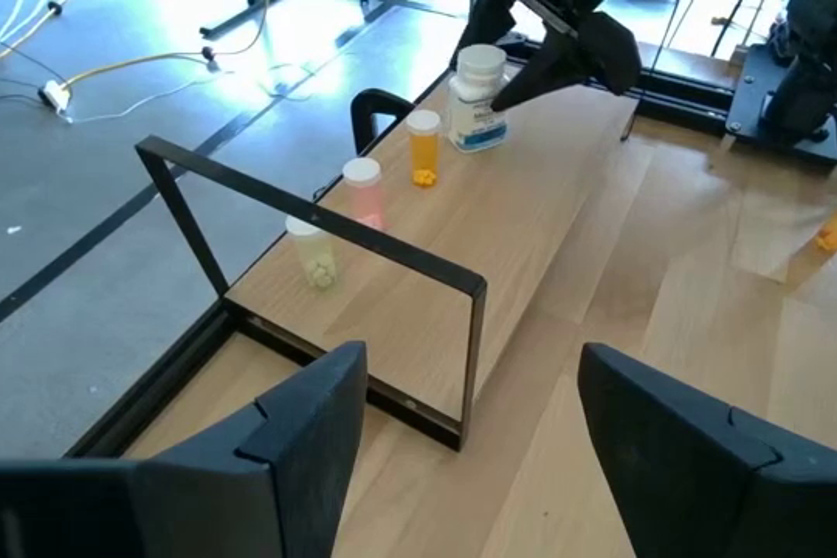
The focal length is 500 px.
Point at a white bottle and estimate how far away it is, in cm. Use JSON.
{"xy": [478, 124], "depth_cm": 45.0}
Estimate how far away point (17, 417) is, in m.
1.177
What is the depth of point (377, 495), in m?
0.322
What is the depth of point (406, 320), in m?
0.353
